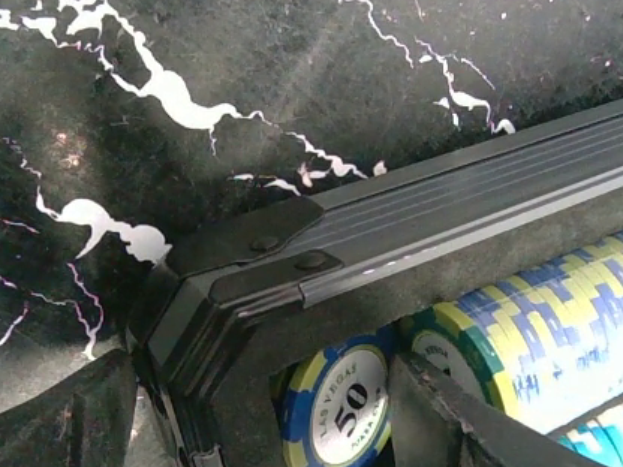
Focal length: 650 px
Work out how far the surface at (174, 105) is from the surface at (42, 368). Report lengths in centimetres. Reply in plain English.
As the crow flies, the surface at (174, 105) to the surface at (42, 368) is 6.9 centimetres.
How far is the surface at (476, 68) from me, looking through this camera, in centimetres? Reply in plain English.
The camera sees the surface at (476, 68) at a depth of 18.5 centimetres.
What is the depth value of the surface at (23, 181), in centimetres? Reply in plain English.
The surface at (23, 181) is at a depth of 13.7 centimetres.
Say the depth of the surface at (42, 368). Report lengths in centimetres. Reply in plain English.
Measured from the camera, the surface at (42, 368) is 14.9 centimetres away.
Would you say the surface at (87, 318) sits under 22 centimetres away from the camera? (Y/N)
Y
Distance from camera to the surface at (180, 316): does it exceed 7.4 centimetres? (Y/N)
Y
